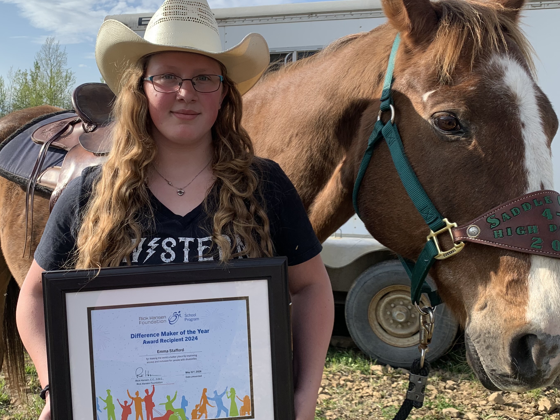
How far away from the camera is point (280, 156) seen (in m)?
2.16

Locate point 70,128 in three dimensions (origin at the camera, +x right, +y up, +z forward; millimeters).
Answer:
(-1265, 492, 2770)

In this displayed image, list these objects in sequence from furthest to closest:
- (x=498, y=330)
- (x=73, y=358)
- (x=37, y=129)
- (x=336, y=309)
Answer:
(x=336, y=309)
(x=37, y=129)
(x=498, y=330)
(x=73, y=358)

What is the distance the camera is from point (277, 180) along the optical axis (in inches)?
56.1

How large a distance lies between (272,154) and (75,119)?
1397mm

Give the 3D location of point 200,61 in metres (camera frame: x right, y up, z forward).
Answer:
(-0.24, 0.44, 1.40)

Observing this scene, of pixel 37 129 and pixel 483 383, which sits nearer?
pixel 483 383

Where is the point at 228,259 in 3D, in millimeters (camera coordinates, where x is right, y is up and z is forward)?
(-125, -117, 1144)

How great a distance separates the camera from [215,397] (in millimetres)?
1130

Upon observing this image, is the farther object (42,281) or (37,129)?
(37,129)

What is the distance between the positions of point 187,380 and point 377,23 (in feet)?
13.5

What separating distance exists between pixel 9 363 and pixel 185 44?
285cm

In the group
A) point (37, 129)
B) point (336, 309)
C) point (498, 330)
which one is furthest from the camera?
point (336, 309)

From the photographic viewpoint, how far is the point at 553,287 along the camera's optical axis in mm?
1479

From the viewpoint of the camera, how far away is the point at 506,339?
1.50 meters

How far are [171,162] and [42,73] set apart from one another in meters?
16.4

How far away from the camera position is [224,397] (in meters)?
1.14

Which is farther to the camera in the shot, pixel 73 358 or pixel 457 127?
pixel 457 127

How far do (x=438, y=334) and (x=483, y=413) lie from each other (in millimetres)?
731

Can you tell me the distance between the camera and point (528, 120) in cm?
158

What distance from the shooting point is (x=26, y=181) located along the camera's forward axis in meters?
2.58

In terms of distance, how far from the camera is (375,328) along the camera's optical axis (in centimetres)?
469

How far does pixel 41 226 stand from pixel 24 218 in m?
0.17
